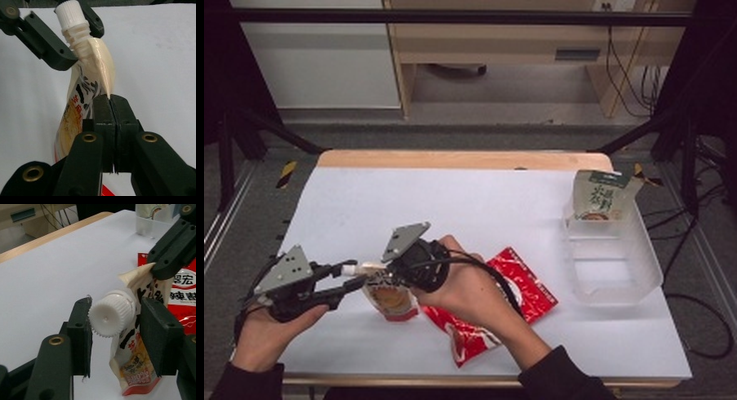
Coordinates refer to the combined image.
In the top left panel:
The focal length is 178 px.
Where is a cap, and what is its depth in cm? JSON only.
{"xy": [68, 10], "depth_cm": 9.5}
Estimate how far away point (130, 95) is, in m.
0.28
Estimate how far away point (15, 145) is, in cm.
21.8
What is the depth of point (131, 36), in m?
0.34
